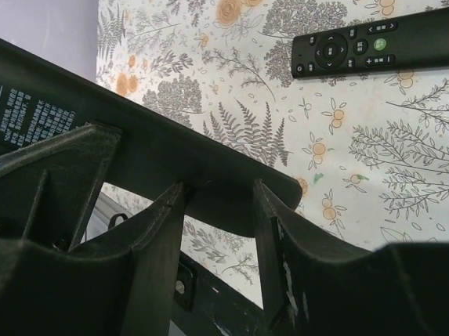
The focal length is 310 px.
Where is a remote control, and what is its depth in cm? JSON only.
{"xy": [429, 38], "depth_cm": 20.9}
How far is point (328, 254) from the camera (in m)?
0.068
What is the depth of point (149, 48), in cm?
48.5
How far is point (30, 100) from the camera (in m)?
0.116
